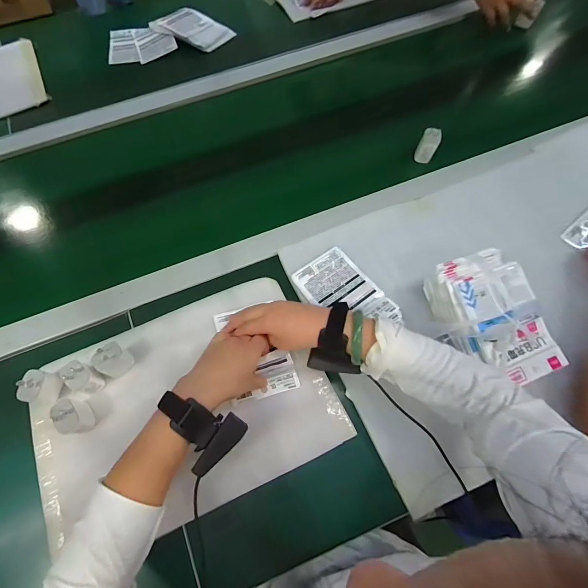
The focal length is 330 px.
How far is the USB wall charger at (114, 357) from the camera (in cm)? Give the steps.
Edge pixels: (96, 349), (127, 372)
Actual size: about 5.4 cm
Size in the image = sqrt((127 - 96)^2 + (372 - 349)^2) = 39 px
Distance from the camera = focal length * actual size / size in the image = 330 * 5.4 / 39 = 45.7 cm
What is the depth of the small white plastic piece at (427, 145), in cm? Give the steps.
Edge pixels: (436, 128), (419, 163)
Actual size: about 7.6 cm
Size in the image = sqrt((436 - 419)^2 + (163 - 128)^2) = 39 px
Distance from the camera = focal length * actual size / size in the image = 330 * 7.6 / 39 = 64.3 cm
